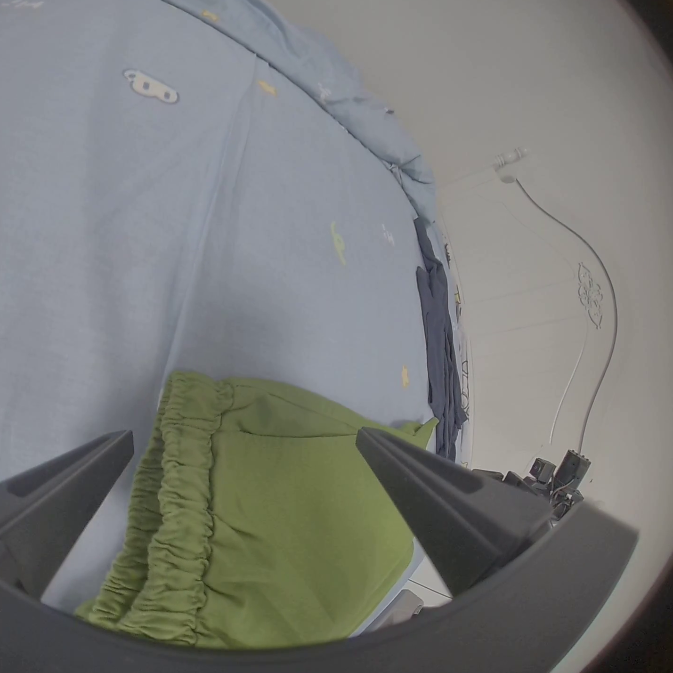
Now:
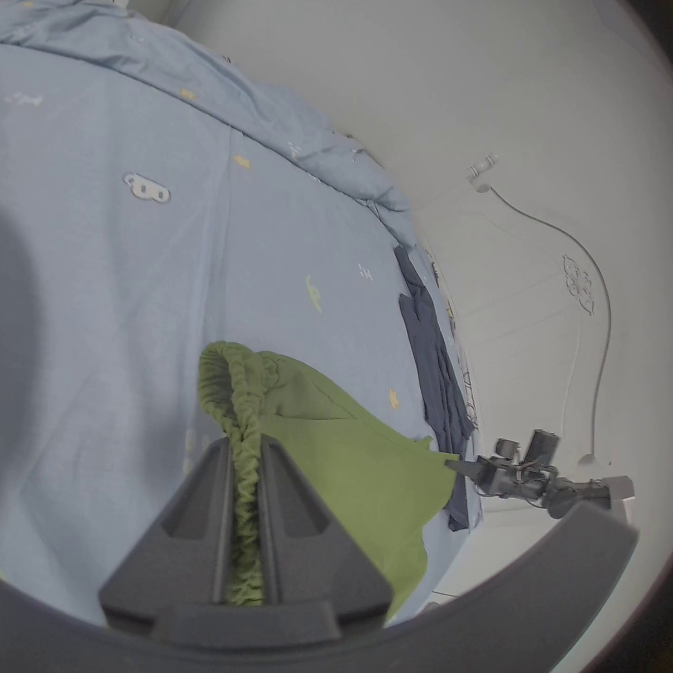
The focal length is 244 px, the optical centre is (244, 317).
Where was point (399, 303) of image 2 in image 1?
[416, 275]
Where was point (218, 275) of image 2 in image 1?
[229, 193]
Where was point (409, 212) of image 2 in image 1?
[432, 186]
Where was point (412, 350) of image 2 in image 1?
[424, 328]
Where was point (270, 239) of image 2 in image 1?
[293, 171]
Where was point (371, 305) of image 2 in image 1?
[391, 270]
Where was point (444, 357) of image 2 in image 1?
[450, 342]
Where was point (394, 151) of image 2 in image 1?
[420, 126]
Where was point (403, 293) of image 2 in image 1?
[420, 266]
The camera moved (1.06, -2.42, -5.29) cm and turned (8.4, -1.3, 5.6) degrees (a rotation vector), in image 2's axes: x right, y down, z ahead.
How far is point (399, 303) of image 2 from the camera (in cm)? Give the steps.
In image 1: (416, 275)
Lens distortion: too large to triangulate
Depth ≈ 50.2 cm
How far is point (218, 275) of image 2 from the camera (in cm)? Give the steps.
In image 1: (229, 193)
Lens distortion: too large to triangulate
Depth ≈ 23.5 cm
